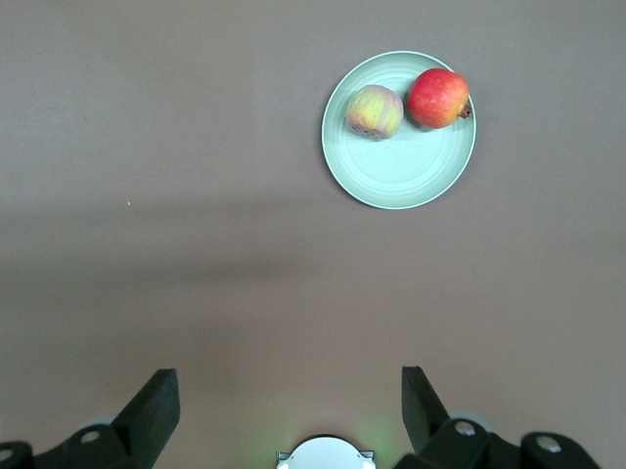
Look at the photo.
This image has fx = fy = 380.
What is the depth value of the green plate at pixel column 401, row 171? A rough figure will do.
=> Close to 58 centimeters.
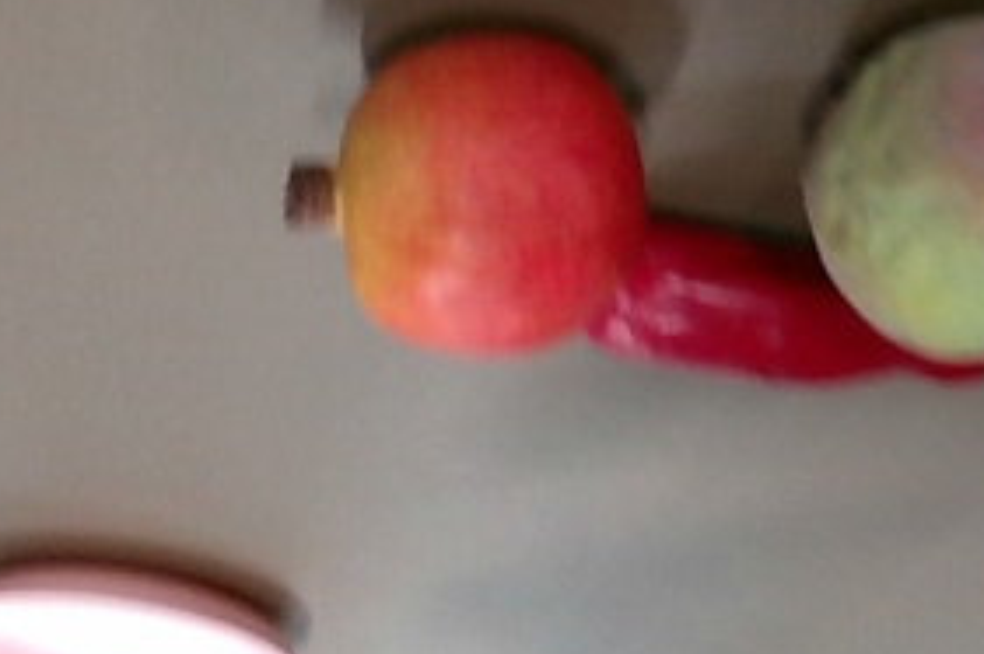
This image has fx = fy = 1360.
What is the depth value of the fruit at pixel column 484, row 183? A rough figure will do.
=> Close to 30 centimeters.
